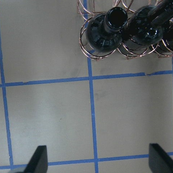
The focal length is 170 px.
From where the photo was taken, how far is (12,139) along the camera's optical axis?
1.564 ft

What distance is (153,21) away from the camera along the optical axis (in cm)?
26.9

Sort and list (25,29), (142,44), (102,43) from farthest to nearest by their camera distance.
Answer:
(25,29) > (142,44) > (102,43)

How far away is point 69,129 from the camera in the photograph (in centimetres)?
47.8

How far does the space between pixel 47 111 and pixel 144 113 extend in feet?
0.914

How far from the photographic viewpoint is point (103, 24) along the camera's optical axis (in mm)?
253

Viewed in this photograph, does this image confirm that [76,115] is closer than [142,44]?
No

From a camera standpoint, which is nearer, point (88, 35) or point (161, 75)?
point (88, 35)

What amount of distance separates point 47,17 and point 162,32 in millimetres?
301

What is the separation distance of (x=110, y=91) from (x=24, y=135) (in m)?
0.277

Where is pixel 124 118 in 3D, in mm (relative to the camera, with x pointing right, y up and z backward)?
(108, -92, -478)

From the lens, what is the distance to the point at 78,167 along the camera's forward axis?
1.596 ft

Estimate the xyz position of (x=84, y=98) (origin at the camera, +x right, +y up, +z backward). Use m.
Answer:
(-0.005, -0.034, -0.472)

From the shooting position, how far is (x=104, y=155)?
0.485 metres

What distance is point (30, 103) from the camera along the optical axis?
18.51 inches

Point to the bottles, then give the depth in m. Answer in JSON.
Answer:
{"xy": [105, 36], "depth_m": 0.274}

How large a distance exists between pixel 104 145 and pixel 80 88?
178 mm

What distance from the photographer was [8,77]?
1.522 ft
